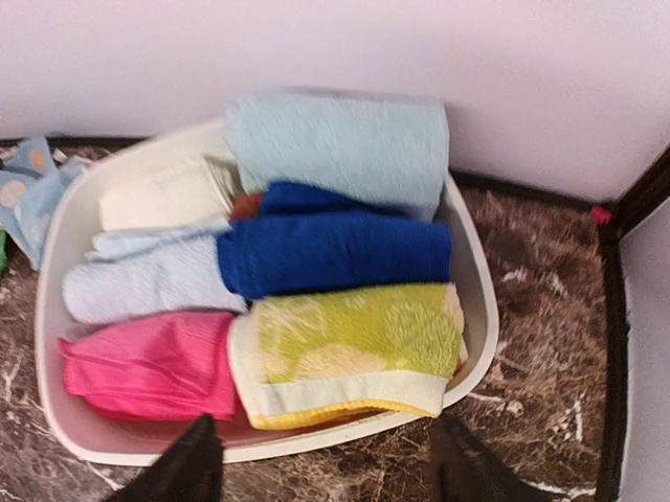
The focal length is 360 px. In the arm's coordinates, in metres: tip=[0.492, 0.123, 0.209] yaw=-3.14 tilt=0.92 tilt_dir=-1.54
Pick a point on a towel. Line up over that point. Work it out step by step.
Towel: at (317, 358)
Where the gripper would land: (336, 426)
Gap right in the picture ~ -0.009 m
Gap up in the picture ~ 0.039 m
Picture right, in the arm's axes = (cos(yaw), sin(yaw)) = (cos(-3.14), sin(-3.14)) = (-1.000, -0.002)
Picture up, in the arm's axes = (-sin(yaw), cos(yaw)) = (0.002, -1.000)
Move = gap right * picture right + gap up * picture up = -0.009 * (-1.000, -0.002) + 0.039 * (0.002, -1.000) = (0.009, -0.039) m
Goal = tip + move = (0.492, 0.123) + (0.009, -0.039) = (0.501, 0.084) m
Length of the move = sqrt(0.009**2 + (-0.039)**2) = 0.040 m
Lined up before moving (within 0.02 m)? 0.040 >= 0.02, so no
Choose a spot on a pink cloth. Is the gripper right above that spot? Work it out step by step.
Pink cloth: at (159, 368)
Where the gripper would land: (336, 426)
Gap right in the picture ~ -0.120 m
Gap up in the picture ~ 0.032 m
Picture right, in the arm's axes = (cos(yaw), sin(yaw)) = (cos(-3.14), sin(-3.14)) = (-1.000, -0.002)
Picture up, in the arm's axes = (-sin(yaw), cos(yaw)) = (0.002, -1.000)
Move = gap right * picture right + gap up * picture up = -0.120 * (-1.000, -0.002) + 0.032 * (0.002, -1.000) = (0.120, -0.032) m
Goal = tip + move = (0.492, 0.123) + (0.120, -0.032) = (0.612, 0.091) m
Length of the move = sqrt(0.120**2 + (-0.032)**2) = 0.124 m
Lined up (within 0.02 m)? 0.124 >= 0.02, so no
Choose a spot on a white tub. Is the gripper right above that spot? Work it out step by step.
White tub: at (98, 439)
Where the gripper would land: (336, 426)
Gap right in the picture ~ -0.181 m
Gap up in the picture ~ -0.028 m
Picture right, in the arm's axes = (cos(yaw), sin(yaw)) = (cos(-3.14), sin(-3.14)) = (-1.000, -0.002)
Picture up, in the arm's axes = (-sin(yaw), cos(yaw)) = (0.002, -1.000)
Move = gap right * picture right + gap up * picture up = -0.181 * (-1.000, -0.002) + (-0.028) * (0.002, -1.000) = (0.181, 0.028) m
Goal = tip + move = (0.492, 0.123) + (0.181, 0.028) = (0.673, 0.151) m
Length of the move = sqrt(0.181**2 + 0.028**2) = 0.183 m
Lined up (within 0.02 m)? 0.183 >= 0.02, so no
